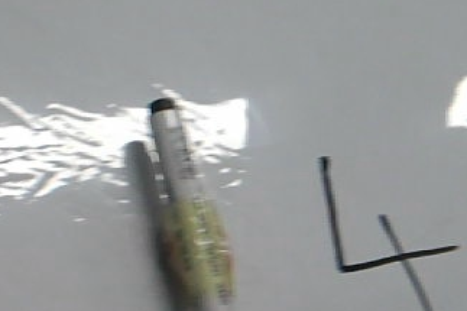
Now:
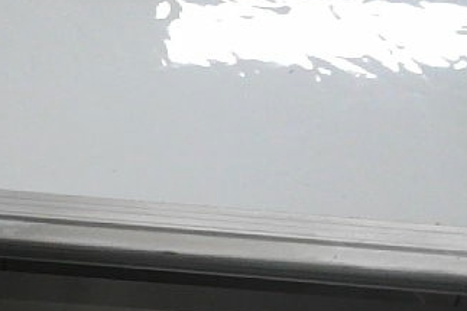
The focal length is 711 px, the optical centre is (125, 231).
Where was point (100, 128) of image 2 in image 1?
out of view
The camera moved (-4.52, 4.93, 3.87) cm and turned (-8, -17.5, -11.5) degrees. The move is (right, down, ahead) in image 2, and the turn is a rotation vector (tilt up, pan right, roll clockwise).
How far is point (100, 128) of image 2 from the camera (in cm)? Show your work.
Same point in image 1: out of view, so can't triangulate
Depth ~ 24.7 cm
